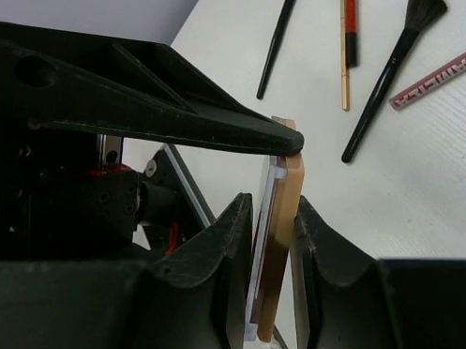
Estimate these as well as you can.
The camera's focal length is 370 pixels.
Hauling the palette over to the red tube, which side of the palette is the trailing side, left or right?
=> left
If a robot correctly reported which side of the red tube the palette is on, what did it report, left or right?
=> left
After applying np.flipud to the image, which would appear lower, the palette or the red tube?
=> the red tube
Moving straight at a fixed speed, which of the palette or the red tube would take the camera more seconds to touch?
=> the red tube
